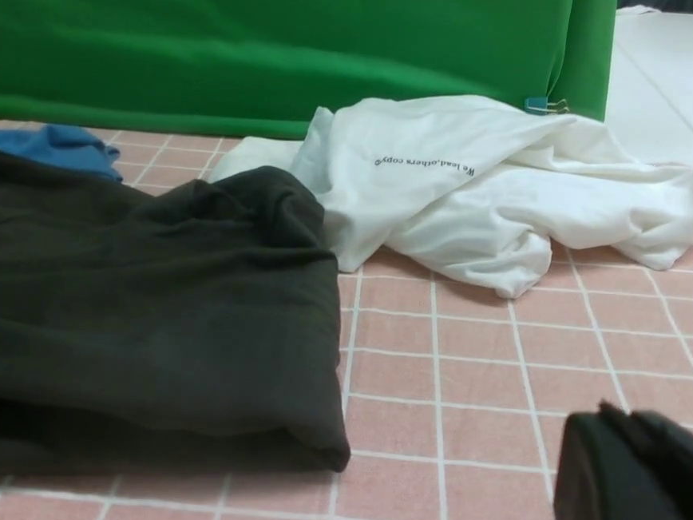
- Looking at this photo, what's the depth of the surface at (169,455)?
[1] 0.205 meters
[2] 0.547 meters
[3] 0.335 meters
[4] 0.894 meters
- 3
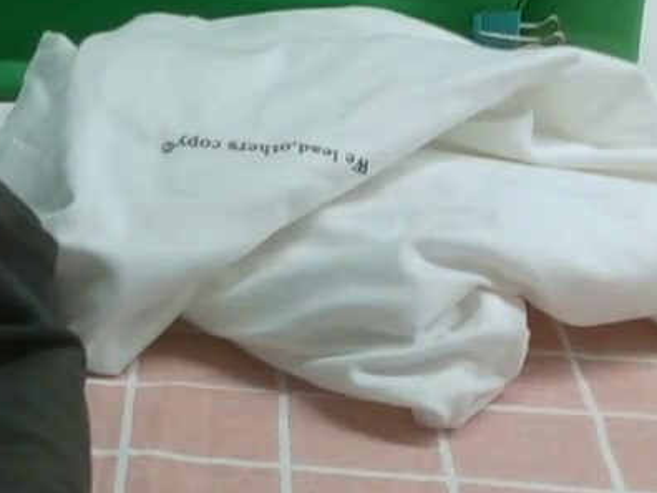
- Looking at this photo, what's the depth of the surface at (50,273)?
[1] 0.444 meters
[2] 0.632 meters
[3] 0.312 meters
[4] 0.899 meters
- 1
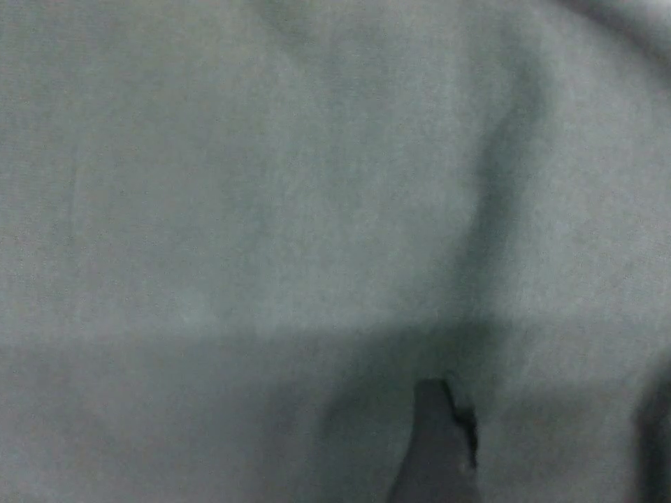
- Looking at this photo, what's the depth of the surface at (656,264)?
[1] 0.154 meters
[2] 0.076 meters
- 1
